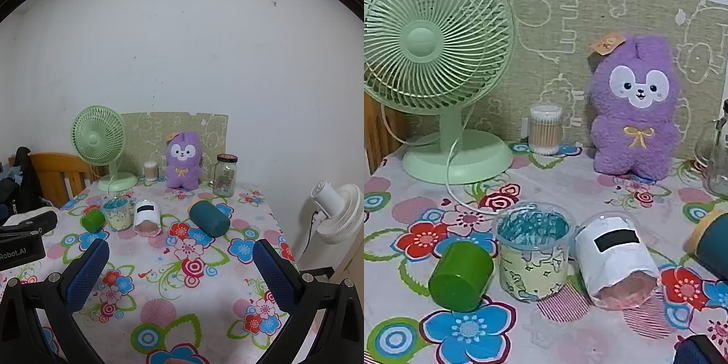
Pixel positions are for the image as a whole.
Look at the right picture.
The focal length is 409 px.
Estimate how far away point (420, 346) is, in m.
0.34
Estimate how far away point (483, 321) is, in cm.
36.9
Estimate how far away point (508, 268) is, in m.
0.37
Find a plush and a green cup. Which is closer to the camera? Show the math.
Plush: pixel (638, 107), depth ≈ 56.0 cm
Green cup: pixel (461, 276), depth ≈ 35.5 cm
Compare the depths: 35.5 < 56.0
Closer: green cup
